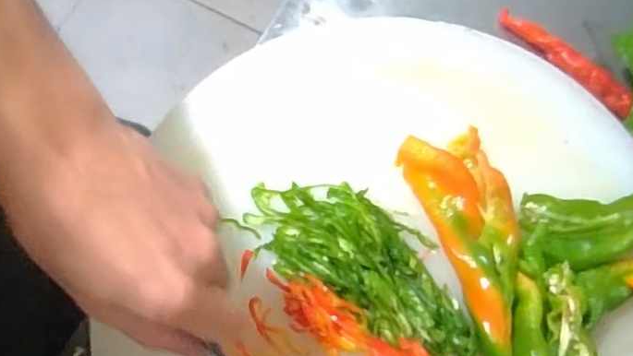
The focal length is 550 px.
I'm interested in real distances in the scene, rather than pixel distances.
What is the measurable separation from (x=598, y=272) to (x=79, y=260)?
0.326 metres

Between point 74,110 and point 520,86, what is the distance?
31.8cm

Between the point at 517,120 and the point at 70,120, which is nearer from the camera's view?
the point at 70,120

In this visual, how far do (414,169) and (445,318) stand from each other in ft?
0.347

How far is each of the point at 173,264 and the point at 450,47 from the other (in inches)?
11.41

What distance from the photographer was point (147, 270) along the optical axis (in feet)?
0.762

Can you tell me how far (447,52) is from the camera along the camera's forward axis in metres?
0.430

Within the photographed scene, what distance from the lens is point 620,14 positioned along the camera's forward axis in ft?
1.866

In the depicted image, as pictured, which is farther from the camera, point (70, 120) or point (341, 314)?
point (341, 314)

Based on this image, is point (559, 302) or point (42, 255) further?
point (559, 302)

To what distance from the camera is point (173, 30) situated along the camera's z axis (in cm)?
150.8

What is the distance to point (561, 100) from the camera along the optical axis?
16.30 inches

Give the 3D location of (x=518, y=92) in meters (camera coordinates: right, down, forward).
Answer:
(0.154, -0.065, 0.419)

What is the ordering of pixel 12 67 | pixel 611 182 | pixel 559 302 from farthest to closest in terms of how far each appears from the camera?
pixel 611 182 > pixel 559 302 > pixel 12 67

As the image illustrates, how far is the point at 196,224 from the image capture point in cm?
25.1

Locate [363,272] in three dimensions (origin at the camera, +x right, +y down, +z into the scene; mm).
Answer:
(32, 64, 368)

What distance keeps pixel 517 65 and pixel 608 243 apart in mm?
148

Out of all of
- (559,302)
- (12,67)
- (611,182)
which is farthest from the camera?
(611,182)

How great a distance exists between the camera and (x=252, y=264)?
387mm

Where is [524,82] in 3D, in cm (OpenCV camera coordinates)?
(15.8, -7.3, 41.9)

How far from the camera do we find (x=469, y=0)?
564mm

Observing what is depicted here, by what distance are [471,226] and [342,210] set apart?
9.1 centimetres

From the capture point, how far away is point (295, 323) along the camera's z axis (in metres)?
0.375
